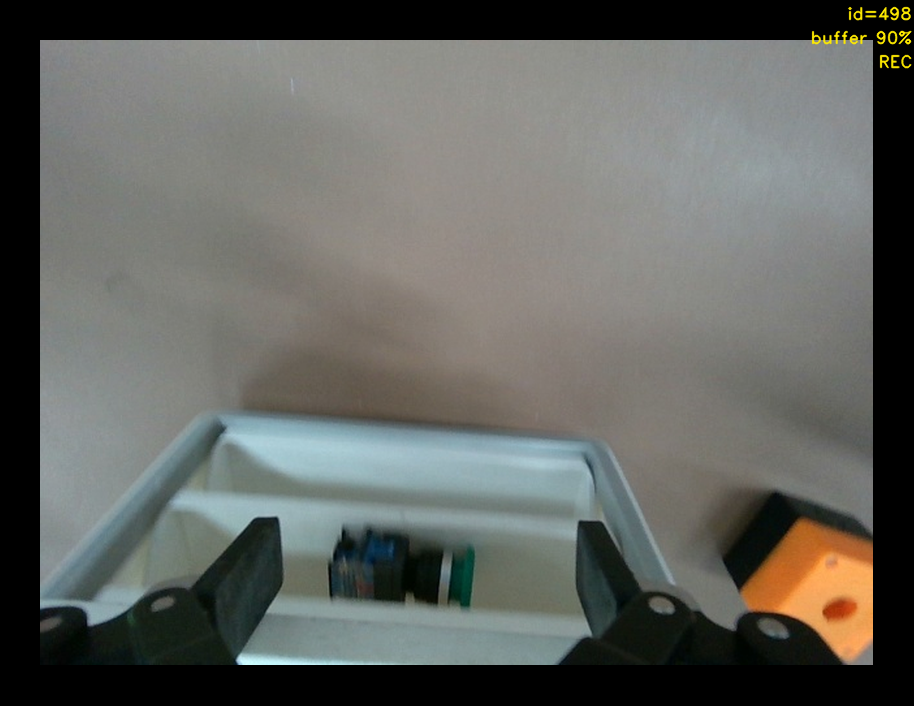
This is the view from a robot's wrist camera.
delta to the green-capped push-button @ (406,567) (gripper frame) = left 1.9 cm / down 6.1 cm / forward 10.4 cm
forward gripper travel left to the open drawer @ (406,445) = 17.9 cm
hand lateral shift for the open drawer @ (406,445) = left 2.7 cm
